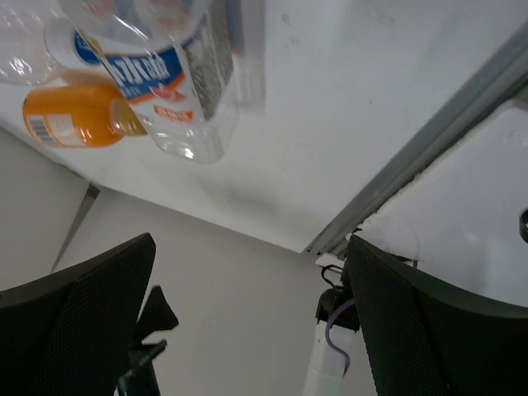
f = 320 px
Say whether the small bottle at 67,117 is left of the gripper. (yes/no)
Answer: Yes
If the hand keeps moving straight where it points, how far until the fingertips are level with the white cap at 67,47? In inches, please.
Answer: 5.0 inches
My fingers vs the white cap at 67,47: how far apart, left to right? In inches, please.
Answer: Left 4.8 inches
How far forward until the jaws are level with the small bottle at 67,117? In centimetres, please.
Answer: 17.8 centimetres
